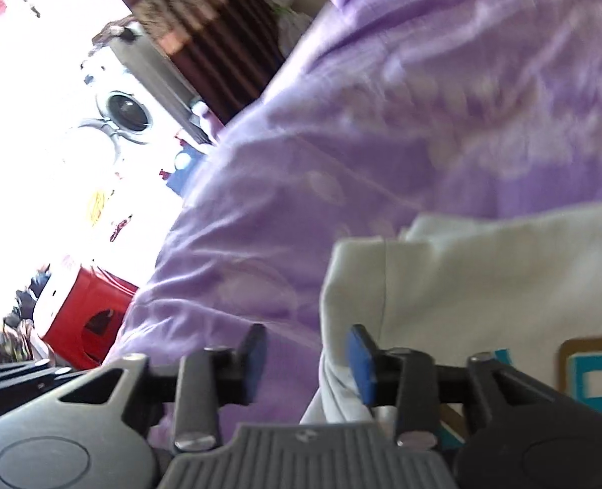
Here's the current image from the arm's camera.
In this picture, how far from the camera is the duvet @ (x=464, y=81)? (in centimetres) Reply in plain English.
The scene depth at the duvet @ (x=464, y=81) is 30.8 centimeters.
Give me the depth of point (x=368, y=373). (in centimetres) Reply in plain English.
The distance from the camera to point (x=368, y=373) is 9.3 centimeters.
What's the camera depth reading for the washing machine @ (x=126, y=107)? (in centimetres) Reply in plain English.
The photo places the washing machine @ (x=126, y=107) at a depth of 180.8 centimeters.
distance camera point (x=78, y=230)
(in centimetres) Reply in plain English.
The distance from the camera to point (x=78, y=230) is 227.6 centimeters.
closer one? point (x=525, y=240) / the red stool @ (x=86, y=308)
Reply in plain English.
Between point (x=525, y=240) and the red stool @ (x=86, y=308), the one more in the foreground is point (x=525, y=240).
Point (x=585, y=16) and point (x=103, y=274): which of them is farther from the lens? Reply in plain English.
In terms of distance to the camera, between point (x=585, y=16) and point (x=103, y=274) the larger belongs to point (x=103, y=274).
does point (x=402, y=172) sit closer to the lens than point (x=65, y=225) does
Yes
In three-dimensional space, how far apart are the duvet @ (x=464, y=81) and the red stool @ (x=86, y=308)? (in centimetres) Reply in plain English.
The vector from the duvet @ (x=464, y=81) to the red stool @ (x=86, y=308) has a length of 106.5 centimeters.
